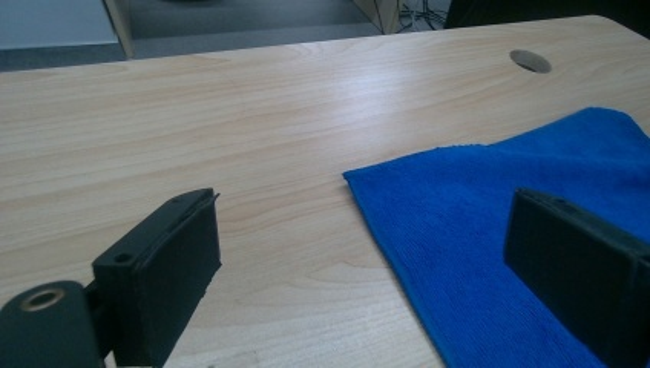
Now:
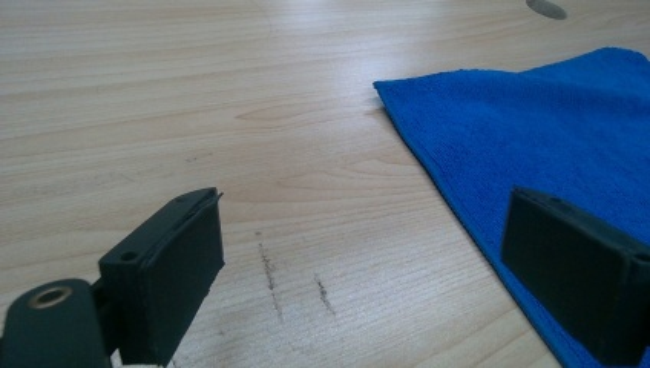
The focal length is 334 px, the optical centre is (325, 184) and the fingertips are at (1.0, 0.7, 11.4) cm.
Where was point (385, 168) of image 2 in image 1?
[352, 273]
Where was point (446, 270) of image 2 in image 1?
out of view
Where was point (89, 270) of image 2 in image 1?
out of view
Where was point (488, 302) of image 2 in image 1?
out of view
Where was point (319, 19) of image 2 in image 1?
[294, 92]
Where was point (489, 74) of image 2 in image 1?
[466, 151]
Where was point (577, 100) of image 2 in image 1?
[559, 174]
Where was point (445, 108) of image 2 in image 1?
[419, 193]
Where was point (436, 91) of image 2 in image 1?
[410, 174]
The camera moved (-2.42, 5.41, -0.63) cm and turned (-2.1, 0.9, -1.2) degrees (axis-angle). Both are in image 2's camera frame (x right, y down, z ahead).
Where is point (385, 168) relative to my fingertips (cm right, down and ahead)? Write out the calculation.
Match in image 1: (352, 273)
Lens distortion: small
Without the rotation = (352, 273) rotated by (2.1, -0.9, 1.2) degrees = (345, 260)
Parallax in y = 260 - 168 = 92 px
Pixels from centre = 260 - 184 = 76 px
Depth = (focal length * move down - pixels from centre * move ahead) / parallax = (334 * 5.41 - 76 * (-0.63)) / 92 = (1806.94 - (-47.88)) / 92 = 1854.82 / 92 = 20.2 cm
Right of the camera = (x - centre x) * depth / focal length = (385 - 325) * 20.2 / 334 = 3.6 cm
Down from the camera = (y - centre y) * depth / focal length = (168 - 184) * 20.2 / 334 = -1.0 cm
Offset = (right, down, depth) - fingertips = (3.6, -1.0, 20.2) - (1.0, 0.7, 11.4) = (2.6, -1.7, 8.8) cm
Between the fingers? no
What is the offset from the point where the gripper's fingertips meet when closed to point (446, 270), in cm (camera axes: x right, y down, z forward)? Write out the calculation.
Match in image 1: out of view, so can't triangulate
Estimated depth ~ 16.5 cm
Right of the camera = (x - centre x) * depth / focal length = (446 - 325) * 16.5 / 334 = 6.0 cm
Down from the camera = (y - centre y) * depth / focal length = (270 - 184) * 16.5 / 334 = 4.2 cm
Offset = (right, down, depth) - fingertips = (6.0, 4.2, 16.5) - (1.0, 0.7, 11.4) = (5.0, 3.5, 5.1) cm
Between the fingers? no
